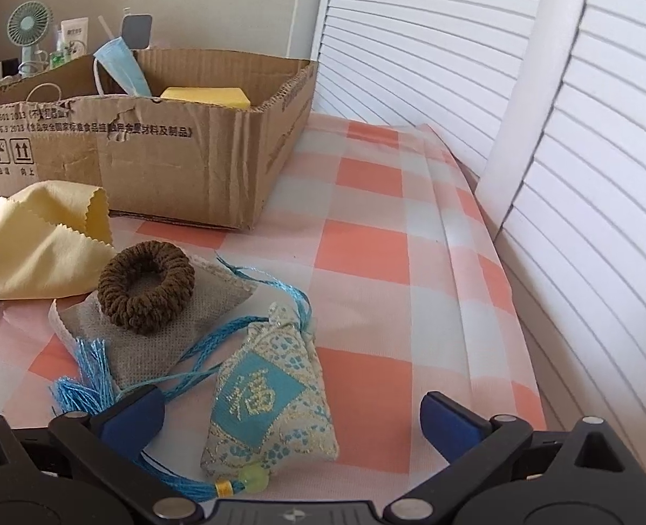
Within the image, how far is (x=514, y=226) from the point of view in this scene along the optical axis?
13.39 inches

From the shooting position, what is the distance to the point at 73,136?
0.201 m

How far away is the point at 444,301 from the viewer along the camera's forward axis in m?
0.223

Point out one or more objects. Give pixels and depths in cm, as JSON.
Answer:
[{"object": "blue embroidered sachet", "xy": [270, 404], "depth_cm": 13.0}, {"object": "brown scrunchie", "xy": [146, 286], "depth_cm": 15.9}]

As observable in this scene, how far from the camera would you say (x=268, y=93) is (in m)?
0.413

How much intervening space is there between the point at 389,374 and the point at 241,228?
121mm

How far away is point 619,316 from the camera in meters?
0.231

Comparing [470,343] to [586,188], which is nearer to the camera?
[470,343]

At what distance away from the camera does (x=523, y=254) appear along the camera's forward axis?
32.9 cm

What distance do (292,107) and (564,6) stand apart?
249 mm

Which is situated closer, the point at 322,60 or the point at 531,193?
the point at 531,193

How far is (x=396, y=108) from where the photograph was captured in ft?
1.963

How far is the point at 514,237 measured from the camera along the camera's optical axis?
339 millimetres

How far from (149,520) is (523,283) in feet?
1.144

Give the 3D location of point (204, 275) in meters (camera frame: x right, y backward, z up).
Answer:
(-0.054, -0.179, -0.005)

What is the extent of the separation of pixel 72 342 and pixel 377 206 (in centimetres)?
22.5

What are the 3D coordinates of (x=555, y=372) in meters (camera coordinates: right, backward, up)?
(0.196, -0.289, -0.086)

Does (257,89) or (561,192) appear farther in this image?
(257,89)
